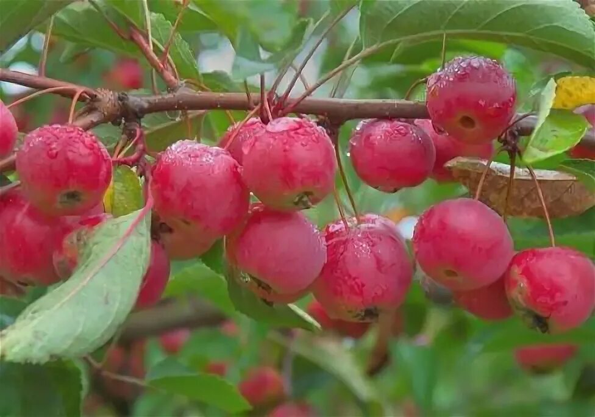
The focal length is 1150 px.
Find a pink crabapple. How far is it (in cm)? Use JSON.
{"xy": [363, 269], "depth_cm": 33.3}
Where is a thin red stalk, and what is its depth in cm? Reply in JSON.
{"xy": [334, 72], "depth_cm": 34.0}
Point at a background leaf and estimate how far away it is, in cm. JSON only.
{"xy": [197, 386], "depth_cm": 42.5}
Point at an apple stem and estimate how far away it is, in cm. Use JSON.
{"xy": [312, 53], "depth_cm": 33.4}
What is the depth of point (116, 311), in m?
0.289
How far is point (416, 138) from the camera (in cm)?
34.1
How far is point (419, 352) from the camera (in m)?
0.566
